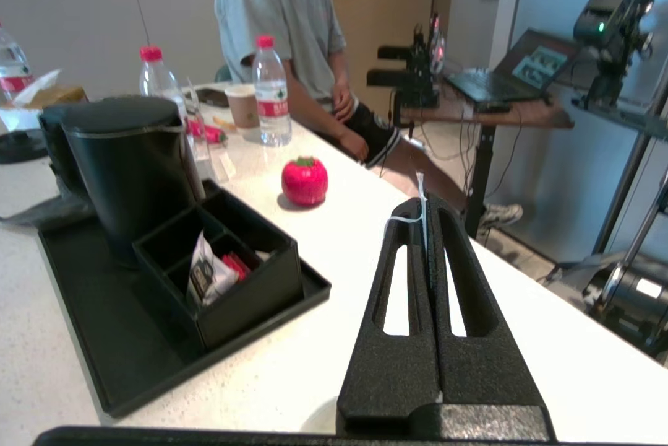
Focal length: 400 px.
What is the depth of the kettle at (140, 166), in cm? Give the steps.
Physical size ≈ 16.0 cm
Edges: (112, 97), (163, 223)
Size in pixels = sqrt((163 - 112)^2 + (223 - 97)^2) = 136 px
Distance from the camera = focal length * physical size / size in pixels = 400 * 16.0 / 136 = 47.1 cm
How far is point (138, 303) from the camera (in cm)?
45.9
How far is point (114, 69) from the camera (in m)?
1.826
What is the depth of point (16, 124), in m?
0.811
